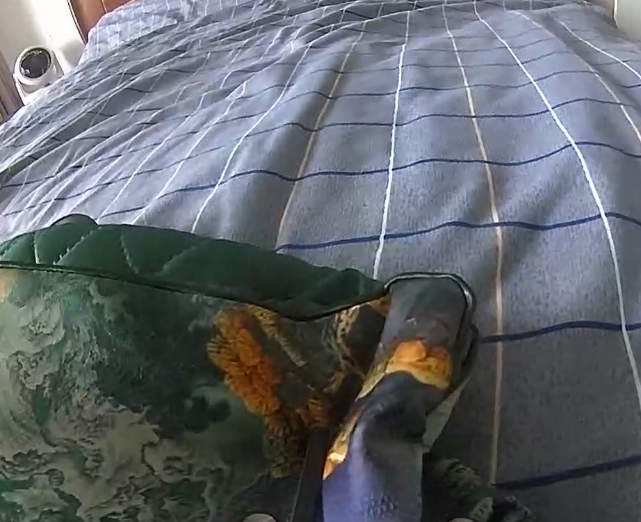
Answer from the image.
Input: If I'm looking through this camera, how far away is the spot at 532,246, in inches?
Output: 5.9 in
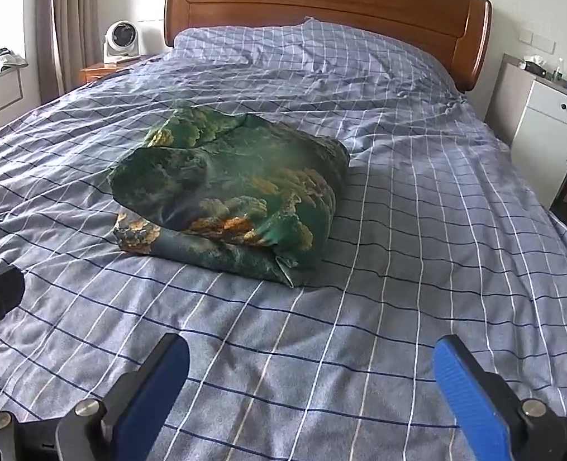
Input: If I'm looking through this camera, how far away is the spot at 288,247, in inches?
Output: 14.4 in
